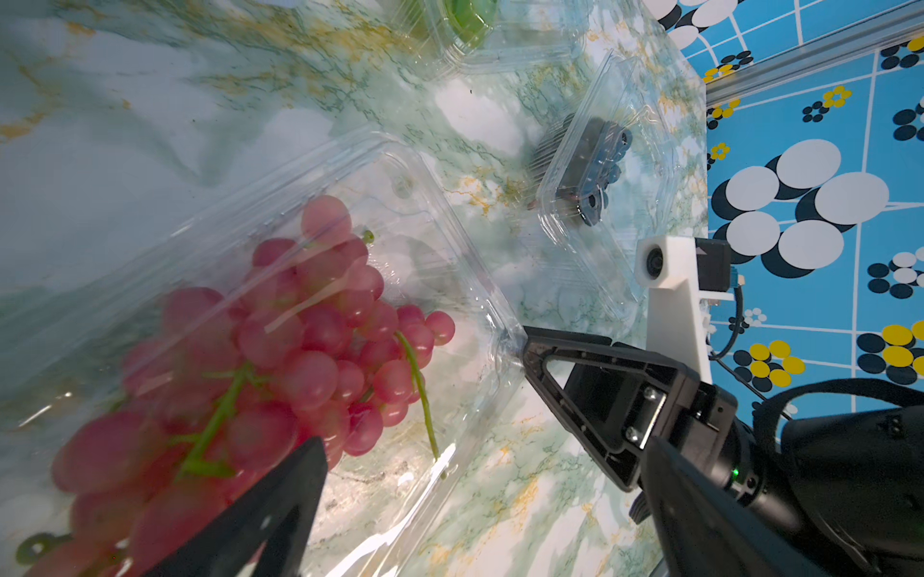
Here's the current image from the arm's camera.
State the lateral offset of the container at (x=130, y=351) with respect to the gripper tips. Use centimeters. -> left 13.3cm
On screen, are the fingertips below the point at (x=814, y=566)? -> no
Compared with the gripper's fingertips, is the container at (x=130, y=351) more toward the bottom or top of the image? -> top
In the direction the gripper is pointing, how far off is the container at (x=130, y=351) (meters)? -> about 0.035m
